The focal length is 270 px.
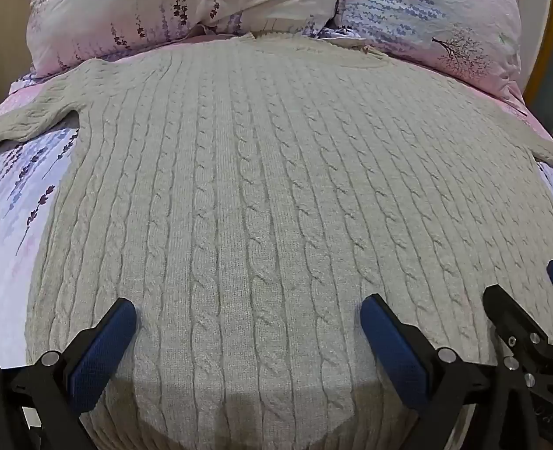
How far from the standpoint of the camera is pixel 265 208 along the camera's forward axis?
0.14 meters

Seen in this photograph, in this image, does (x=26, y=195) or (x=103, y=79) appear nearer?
(x=26, y=195)

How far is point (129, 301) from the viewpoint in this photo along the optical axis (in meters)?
0.10

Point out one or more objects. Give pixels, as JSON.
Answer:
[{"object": "grey cable-knit sweater", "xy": [250, 183]}]

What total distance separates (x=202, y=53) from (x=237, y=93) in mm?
130

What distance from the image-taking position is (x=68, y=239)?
0.12 metres

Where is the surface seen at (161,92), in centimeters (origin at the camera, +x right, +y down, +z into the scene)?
(-10.6, -12.5, 21.6)

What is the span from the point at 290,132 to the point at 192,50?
0.23 metres

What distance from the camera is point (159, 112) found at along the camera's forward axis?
0.635 feet

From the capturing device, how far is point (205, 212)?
0.14 meters

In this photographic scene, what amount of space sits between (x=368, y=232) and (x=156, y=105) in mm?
195

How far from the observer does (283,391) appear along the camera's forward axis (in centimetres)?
9.2

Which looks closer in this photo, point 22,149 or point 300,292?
point 300,292

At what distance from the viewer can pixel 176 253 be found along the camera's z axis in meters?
0.12

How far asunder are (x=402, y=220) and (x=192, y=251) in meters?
0.12

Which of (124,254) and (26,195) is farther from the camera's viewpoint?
(26,195)

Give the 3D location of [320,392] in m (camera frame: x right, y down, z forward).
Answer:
(0.019, 0.066, 0.093)

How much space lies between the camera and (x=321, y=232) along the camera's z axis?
136 mm
